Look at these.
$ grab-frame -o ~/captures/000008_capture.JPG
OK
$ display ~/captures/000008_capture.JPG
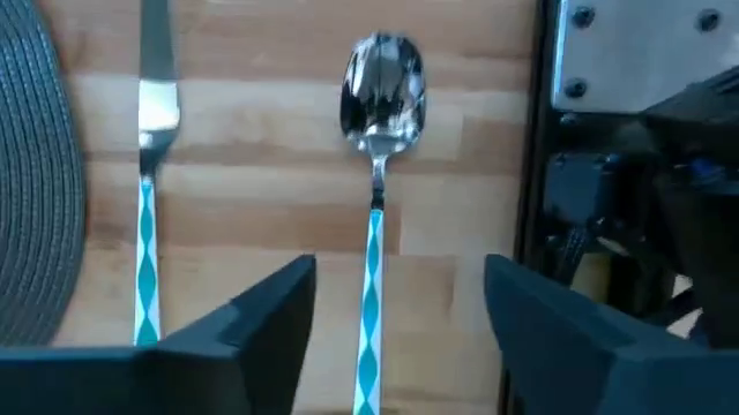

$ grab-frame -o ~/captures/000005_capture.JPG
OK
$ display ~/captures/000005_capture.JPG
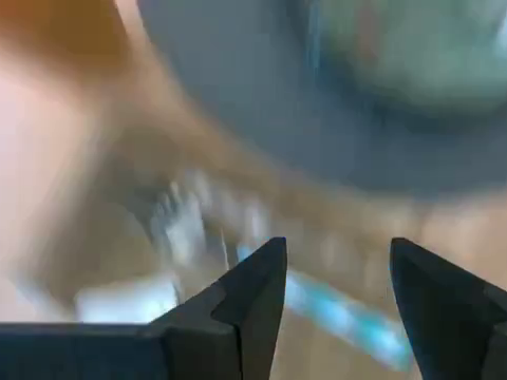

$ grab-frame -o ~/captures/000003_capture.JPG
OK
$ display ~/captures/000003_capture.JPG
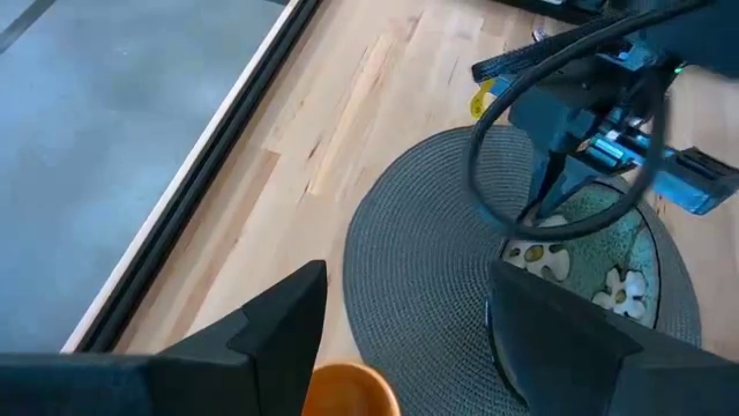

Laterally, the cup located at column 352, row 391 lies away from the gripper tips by 1 inch to the left.
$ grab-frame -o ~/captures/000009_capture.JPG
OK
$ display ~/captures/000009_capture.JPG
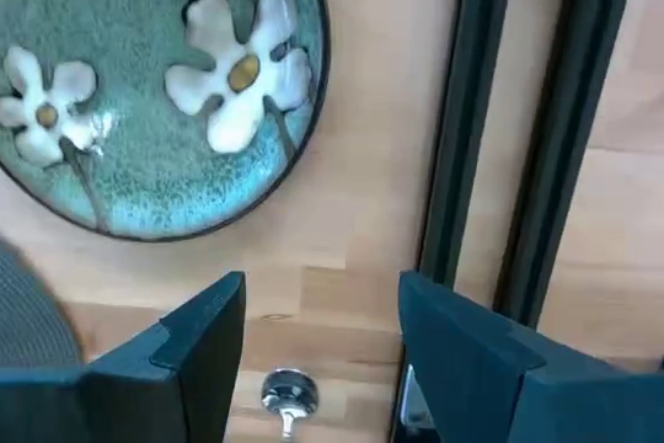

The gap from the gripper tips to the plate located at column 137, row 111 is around 7 inches.
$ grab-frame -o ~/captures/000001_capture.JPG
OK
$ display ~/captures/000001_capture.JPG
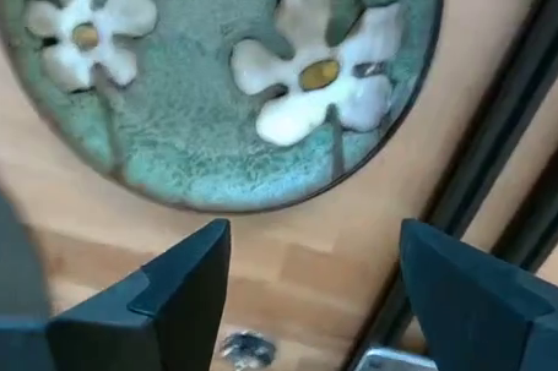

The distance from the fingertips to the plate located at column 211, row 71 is 6 inches.
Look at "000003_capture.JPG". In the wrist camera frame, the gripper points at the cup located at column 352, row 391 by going down.
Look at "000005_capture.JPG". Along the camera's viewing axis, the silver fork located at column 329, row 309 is 9 inches out.
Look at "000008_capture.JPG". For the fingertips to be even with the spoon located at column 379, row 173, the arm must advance 3 inches.
